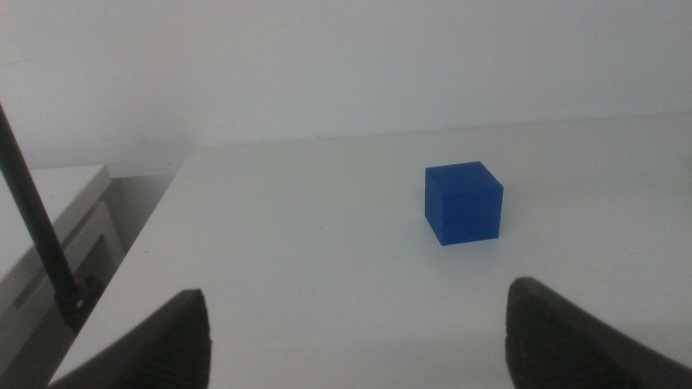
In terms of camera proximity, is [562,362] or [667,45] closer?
[562,362]

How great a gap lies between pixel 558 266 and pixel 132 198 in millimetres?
544

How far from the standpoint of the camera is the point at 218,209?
505 mm

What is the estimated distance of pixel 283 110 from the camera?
0.619 m

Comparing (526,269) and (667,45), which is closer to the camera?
(526,269)

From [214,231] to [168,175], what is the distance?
233 millimetres

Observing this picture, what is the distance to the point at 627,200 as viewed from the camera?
1.506 ft

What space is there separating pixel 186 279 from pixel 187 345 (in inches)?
12.55

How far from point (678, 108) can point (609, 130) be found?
4.37 inches

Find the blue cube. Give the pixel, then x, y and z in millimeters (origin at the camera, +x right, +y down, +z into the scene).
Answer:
[464,202], at (96, 6, 396)

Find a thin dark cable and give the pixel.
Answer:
(38, 217)

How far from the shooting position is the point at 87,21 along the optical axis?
56.3 centimetres

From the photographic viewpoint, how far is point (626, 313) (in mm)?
333

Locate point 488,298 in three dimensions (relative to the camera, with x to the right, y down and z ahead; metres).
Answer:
(0.104, 0.076, 0.357)

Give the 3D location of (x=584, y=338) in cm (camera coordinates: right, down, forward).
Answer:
(4.2, 2.5, 8.6)

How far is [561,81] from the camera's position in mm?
609

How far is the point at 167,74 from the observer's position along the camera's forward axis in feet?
1.950

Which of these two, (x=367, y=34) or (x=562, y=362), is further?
(x=367, y=34)

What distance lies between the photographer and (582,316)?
0.310 feet
